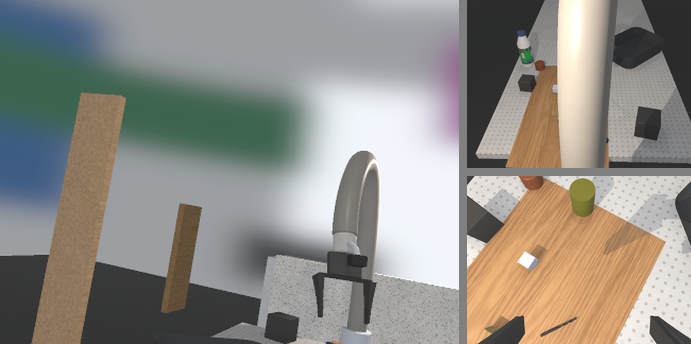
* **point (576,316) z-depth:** 219 mm
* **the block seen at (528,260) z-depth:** 220 mm
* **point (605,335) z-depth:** 211 mm
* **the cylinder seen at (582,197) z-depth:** 209 mm
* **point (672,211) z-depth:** 247 mm
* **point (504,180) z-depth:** 278 mm
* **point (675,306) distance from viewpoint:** 214 mm
